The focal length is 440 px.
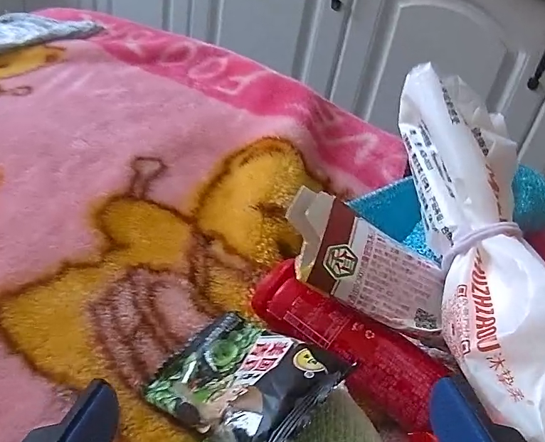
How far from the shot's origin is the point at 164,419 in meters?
0.15

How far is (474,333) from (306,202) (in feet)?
0.28

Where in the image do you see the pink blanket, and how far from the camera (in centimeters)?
(127,120), 29.8 centimeters

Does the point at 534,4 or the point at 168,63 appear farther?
the point at 534,4

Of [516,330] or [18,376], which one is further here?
[18,376]

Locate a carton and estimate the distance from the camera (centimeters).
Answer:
[362, 269], 17.1 centimeters

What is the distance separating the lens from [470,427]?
85 millimetres

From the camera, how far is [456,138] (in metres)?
0.17

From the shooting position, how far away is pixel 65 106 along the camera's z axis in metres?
0.31

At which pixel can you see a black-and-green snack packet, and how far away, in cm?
(248, 390), 12.8 cm

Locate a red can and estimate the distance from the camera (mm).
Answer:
(341, 333), 164 mm

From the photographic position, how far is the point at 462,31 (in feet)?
2.19

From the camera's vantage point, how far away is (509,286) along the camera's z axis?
4.99 inches

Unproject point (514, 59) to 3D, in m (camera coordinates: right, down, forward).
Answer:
(0.410, -0.289, 0.635)

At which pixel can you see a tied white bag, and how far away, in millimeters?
(519, 319), 117 millimeters

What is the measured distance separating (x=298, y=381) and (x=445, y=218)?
8.6cm

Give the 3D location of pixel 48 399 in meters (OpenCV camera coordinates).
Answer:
(-0.089, 0.068, 0.146)

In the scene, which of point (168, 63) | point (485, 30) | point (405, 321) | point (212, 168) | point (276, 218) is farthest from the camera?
point (485, 30)

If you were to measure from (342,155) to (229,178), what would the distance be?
0.09 meters

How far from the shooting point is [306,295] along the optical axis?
17.3cm

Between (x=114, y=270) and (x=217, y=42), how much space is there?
2.956ft

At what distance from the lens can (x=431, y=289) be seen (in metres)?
0.17
